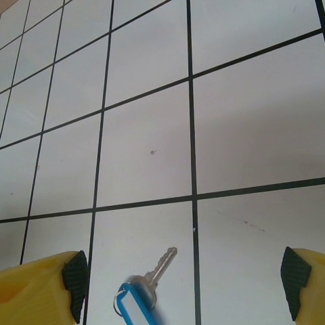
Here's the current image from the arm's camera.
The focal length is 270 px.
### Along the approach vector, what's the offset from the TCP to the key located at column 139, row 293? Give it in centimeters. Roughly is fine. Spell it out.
Six centimetres

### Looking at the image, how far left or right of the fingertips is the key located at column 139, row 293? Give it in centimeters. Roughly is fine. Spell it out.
Three centimetres left

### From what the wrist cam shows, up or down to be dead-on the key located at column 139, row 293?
Down

